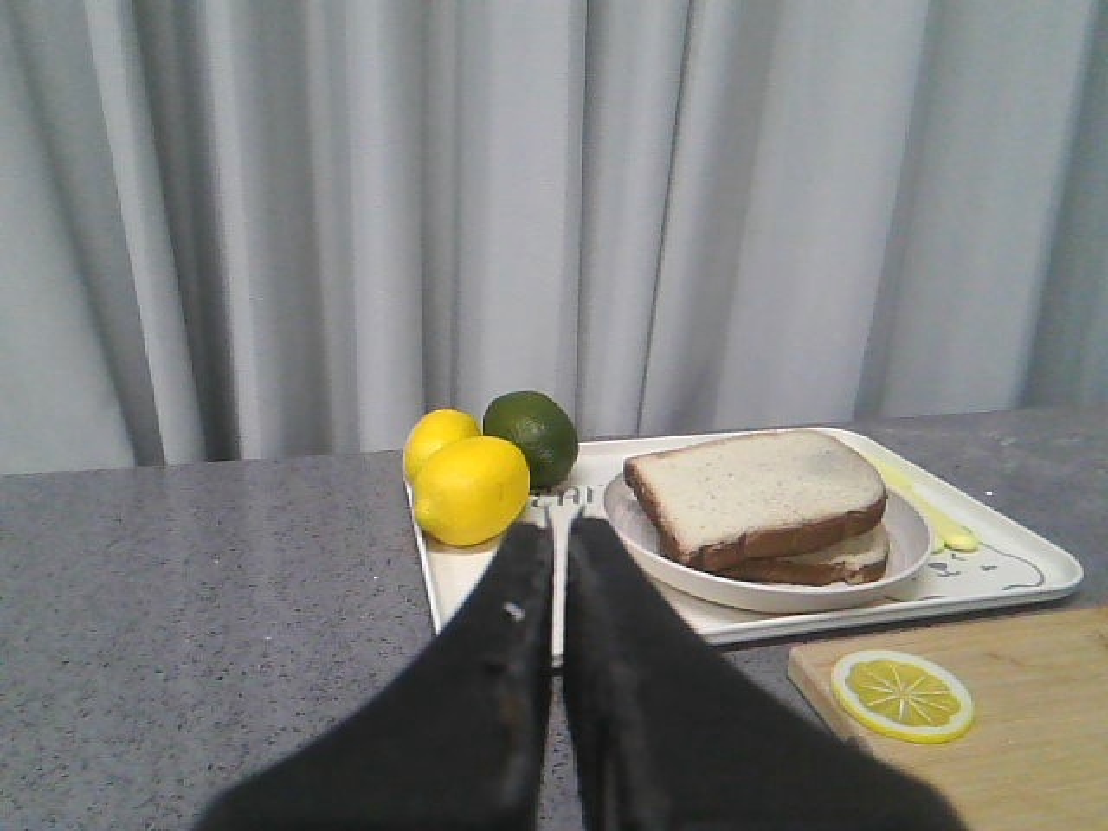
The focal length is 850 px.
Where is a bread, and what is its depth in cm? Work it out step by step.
Position in the image: (733, 501)
Edge pixels: (652, 519), (876, 474)
Span in pixels = √((876 - 652)² + (519 - 474)²) = 228 px
True span ≈ 13.6 cm
Depth = focal length · true span / span in pixels = 850 · 13.6 / 228 = 50.7 cm
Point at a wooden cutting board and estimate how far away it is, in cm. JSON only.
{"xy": [1029, 766], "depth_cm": 33.5}
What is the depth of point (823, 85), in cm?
74.7
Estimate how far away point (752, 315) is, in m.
0.808
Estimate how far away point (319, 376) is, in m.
0.713
